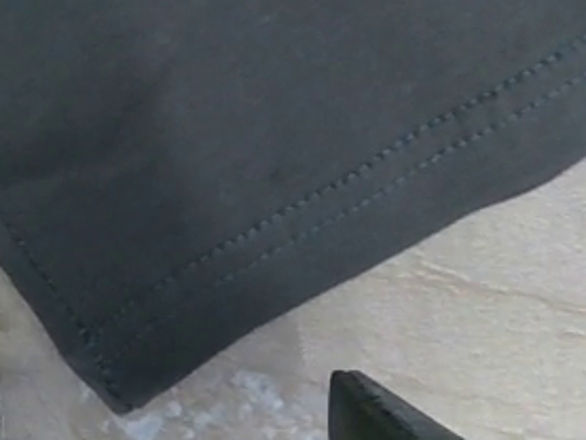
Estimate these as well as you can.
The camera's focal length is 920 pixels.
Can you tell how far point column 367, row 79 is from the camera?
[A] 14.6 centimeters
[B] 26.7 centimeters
A
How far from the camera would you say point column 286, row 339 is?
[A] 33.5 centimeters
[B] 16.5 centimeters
B
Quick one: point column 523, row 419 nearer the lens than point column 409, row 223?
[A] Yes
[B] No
B
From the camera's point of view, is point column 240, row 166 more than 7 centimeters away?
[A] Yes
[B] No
A
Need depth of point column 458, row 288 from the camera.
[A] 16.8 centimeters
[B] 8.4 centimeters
A
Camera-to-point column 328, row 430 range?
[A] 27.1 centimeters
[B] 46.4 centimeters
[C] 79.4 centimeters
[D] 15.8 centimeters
D
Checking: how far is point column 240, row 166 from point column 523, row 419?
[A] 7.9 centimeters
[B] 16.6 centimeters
A
